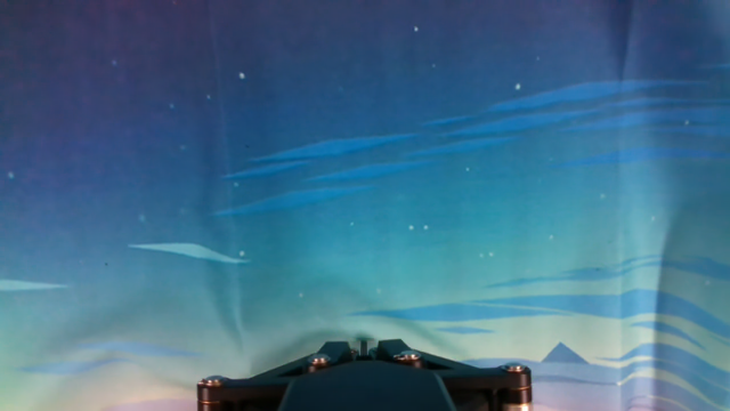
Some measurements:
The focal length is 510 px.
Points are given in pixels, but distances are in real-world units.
Point [414, 340] lies at a distance from point [402, 38] of about 17 centimetres.
The range from the camera to point [402, 38] is 27 centimetres.
The distance from the camera to point [683, 233] is 31 centimetres.
The scene depth at point [414, 340] is 30 centimetres.
The camera sees point [509, 250] at a depth of 30 centimetres.
Seen from the camera, point [200, 96] lies at a depth of 26 centimetres.
